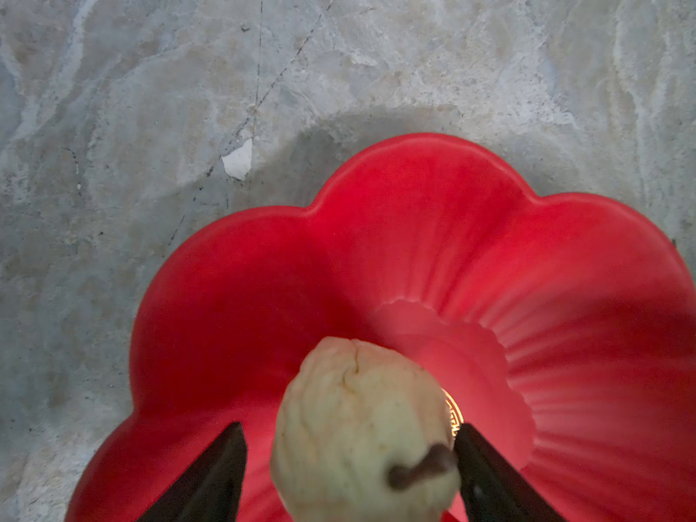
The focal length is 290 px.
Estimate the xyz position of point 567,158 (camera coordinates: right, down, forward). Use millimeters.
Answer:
(120, -52, 160)

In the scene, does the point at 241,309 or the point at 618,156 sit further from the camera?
the point at 618,156

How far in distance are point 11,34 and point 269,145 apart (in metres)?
0.139

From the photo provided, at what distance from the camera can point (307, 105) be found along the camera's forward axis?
0.520 feet

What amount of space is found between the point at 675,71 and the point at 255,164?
0.244 meters

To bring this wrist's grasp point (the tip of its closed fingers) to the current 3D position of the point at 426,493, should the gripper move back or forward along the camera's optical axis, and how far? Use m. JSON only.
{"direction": "back", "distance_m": 0.018}

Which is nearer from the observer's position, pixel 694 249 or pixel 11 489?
pixel 11 489

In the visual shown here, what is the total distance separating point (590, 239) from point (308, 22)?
0.559 ft

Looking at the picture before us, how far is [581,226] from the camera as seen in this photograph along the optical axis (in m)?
0.116

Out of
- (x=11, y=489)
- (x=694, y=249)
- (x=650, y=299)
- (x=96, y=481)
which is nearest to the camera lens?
(x=96, y=481)

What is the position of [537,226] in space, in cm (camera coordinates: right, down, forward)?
(7.7, -1.3, 12.0)

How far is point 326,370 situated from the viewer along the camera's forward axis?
9.7cm

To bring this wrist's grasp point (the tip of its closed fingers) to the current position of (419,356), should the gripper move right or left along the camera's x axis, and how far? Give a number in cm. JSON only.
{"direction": "right", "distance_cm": 3.7}

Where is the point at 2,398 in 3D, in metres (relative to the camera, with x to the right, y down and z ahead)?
(-0.169, 0.063, 0.142)

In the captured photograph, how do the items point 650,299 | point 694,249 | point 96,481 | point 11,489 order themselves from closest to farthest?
point 96,481 → point 650,299 → point 11,489 → point 694,249

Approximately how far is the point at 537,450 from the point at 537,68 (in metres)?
0.194

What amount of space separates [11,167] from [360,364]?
196mm

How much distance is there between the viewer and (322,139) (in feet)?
0.517

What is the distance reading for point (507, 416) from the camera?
0.152 metres

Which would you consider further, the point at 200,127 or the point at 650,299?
the point at 200,127

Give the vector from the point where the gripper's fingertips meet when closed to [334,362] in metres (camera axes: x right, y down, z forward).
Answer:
(-0.005, -0.020, 0.004)

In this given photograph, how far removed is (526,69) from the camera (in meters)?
0.162

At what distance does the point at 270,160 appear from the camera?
15.6 centimetres

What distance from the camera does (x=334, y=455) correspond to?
82 millimetres

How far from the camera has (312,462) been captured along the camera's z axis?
8.4 cm

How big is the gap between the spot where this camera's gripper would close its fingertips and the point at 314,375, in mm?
20

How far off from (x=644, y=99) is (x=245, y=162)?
22.4 cm
